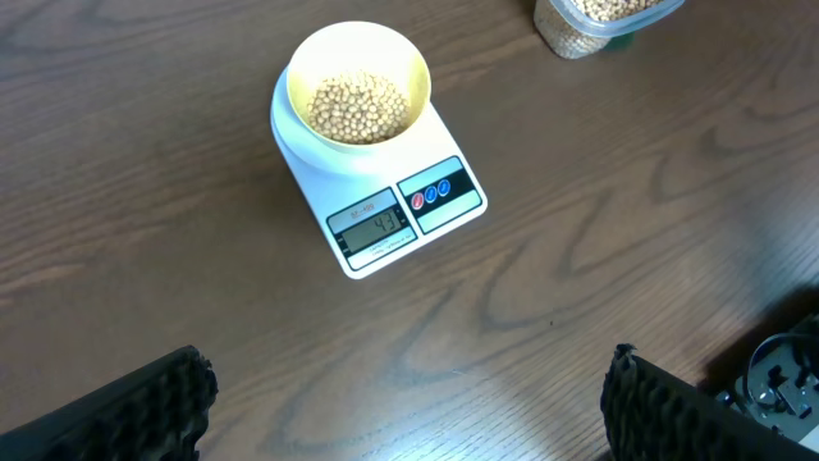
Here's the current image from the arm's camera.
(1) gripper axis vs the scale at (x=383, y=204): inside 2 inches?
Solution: No.
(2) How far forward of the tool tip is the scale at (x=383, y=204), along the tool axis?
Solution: 11.1 inches.
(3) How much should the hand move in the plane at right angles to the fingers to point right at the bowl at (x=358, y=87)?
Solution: 2.0 inches left and 0.9 inches up should do it.
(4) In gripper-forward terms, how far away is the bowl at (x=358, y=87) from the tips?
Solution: 12.9 inches along the approach axis.
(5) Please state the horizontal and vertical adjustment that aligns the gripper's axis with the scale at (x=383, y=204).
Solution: The sideways and vertical offset from the gripper's axis to the scale at (x=383, y=204) is 1.1 inches left and 2.9 inches down.
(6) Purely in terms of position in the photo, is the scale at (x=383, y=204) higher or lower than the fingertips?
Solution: The scale at (x=383, y=204) is higher in the photo.
